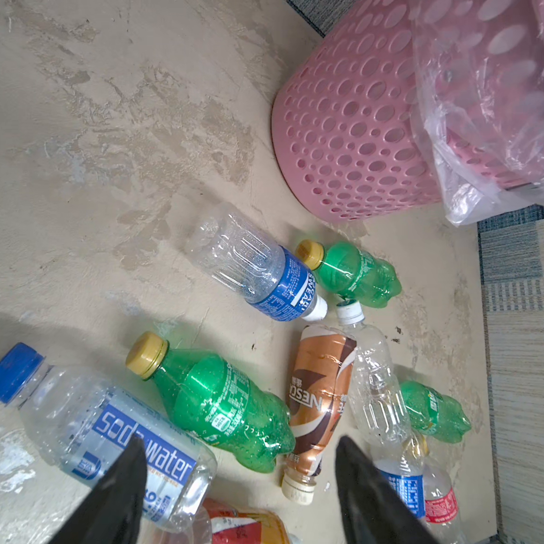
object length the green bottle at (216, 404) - 15 cm
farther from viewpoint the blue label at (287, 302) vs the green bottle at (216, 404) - the blue label
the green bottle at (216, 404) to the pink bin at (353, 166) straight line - 25 cm
